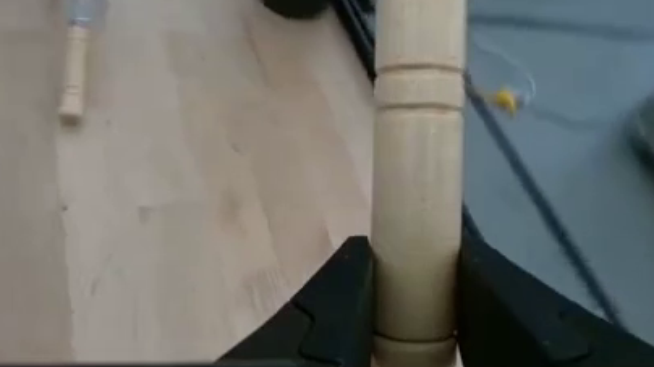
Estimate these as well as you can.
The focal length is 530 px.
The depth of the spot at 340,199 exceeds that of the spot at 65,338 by 127 mm.
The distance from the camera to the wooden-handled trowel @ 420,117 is 91 mm.
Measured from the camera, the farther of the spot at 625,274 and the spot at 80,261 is the spot at 625,274.
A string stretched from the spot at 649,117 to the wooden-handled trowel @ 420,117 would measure 2661 mm.
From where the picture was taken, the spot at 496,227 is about 1708 mm away.
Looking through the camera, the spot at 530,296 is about 73 mm away.
